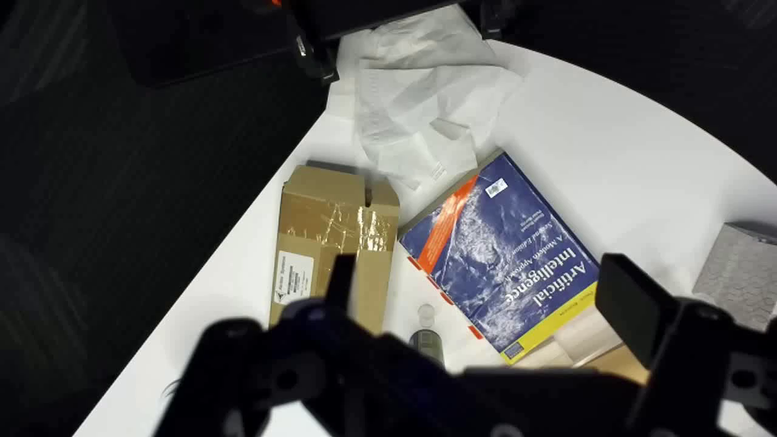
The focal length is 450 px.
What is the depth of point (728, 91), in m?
1.252
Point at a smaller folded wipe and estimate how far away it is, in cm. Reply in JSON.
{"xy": [433, 149], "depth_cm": 61.2}
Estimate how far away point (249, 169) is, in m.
1.335
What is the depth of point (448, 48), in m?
0.584
